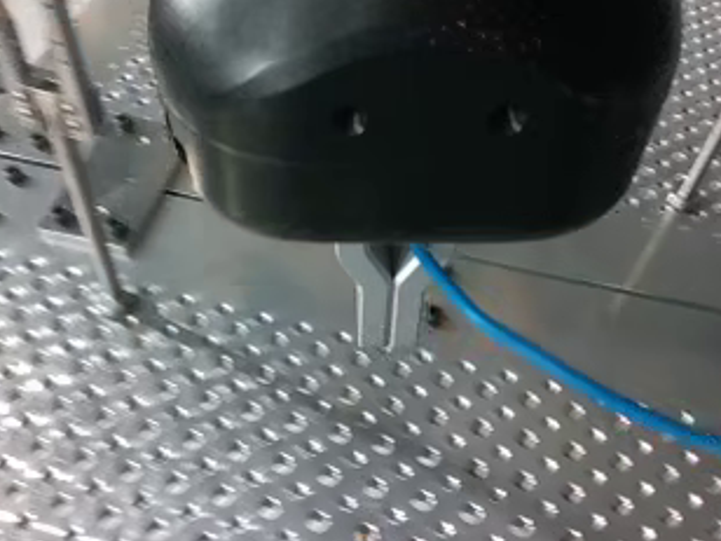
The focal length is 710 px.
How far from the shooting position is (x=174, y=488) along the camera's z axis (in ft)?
0.944

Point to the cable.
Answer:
(584, 385)

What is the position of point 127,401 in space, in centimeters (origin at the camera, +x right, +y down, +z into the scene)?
(-10.3, 5.8, 31.1)

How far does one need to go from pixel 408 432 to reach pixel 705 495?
0.415 feet

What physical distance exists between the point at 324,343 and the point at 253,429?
0.056 metres

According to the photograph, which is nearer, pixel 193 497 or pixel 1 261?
pixel 193 497

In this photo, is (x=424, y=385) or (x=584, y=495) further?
(x=424, y=385)

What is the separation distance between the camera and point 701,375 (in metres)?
0.346

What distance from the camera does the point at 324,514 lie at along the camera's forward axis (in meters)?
0.286

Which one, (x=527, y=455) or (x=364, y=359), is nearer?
(x=527, y=455)

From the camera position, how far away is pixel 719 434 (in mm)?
326

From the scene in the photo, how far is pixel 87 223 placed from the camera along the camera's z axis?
29.8 cm

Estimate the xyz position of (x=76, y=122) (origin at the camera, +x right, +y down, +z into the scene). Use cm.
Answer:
(-10.3, -5.4, 25.6)

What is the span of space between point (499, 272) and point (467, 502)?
130mm

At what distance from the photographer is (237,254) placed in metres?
0.372

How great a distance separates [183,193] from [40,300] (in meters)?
0.099

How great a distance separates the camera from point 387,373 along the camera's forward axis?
1.088 feet

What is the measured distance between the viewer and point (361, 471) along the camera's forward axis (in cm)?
29.9
